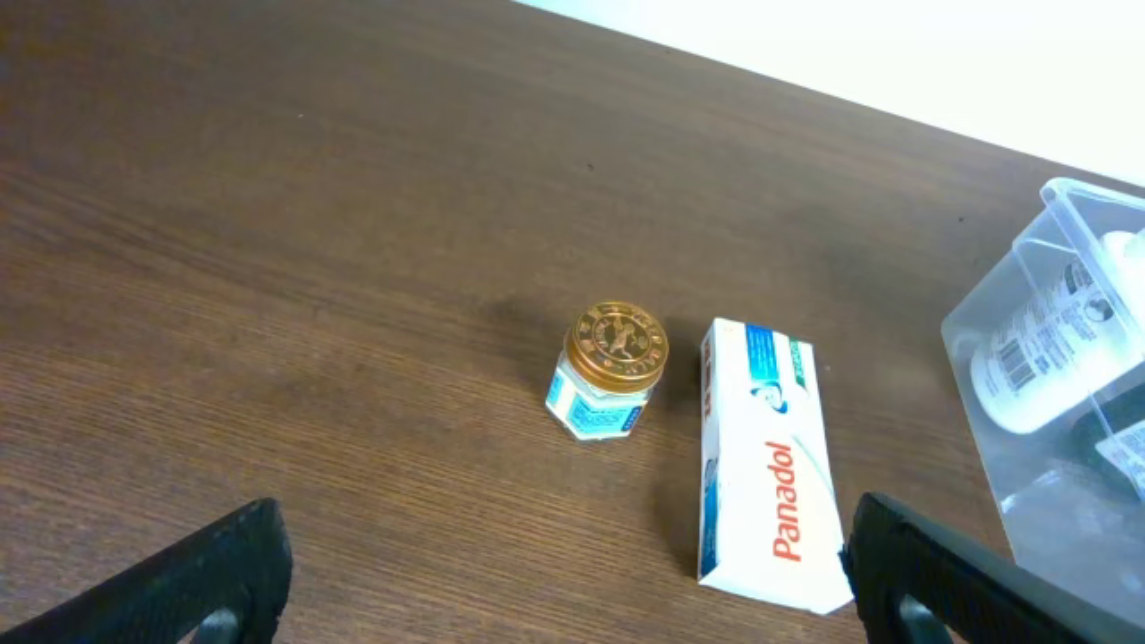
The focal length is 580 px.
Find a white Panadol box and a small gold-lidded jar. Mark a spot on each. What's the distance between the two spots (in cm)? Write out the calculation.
White Panadol box: at (770, 512), depth ≈ 21.7 cm
Small gold-lidded jar: at (614, 356), depth ≈ 21.9 cm
Offset across the image ≈ 8.2 cm
Depth offset = 21.9 − 21.7 = 0.2 cm
Distance = √(offset across the image² + depth offset²) = √(8.2² + 0.2²) = 8.2 cm
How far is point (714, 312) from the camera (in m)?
0.324
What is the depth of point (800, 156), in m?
0.465
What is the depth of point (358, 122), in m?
0.373
